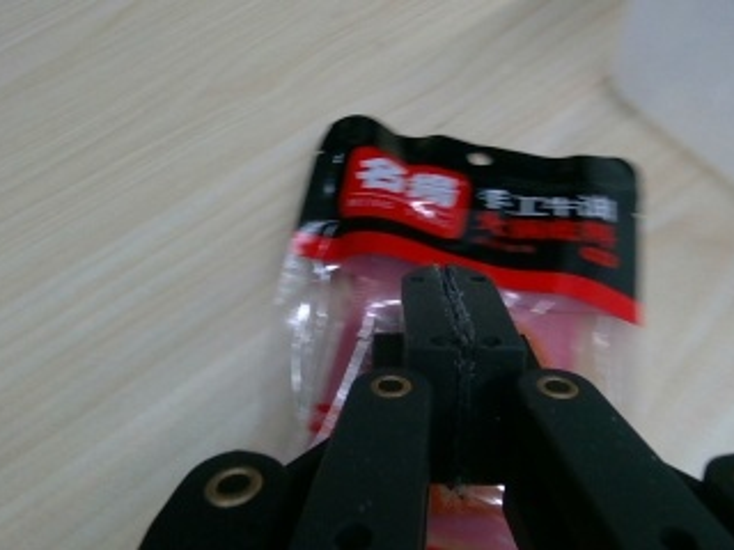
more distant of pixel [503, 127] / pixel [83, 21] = pixel [83, 21]
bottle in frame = NO
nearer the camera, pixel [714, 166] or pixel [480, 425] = pixel [480, 425]
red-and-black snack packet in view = YES
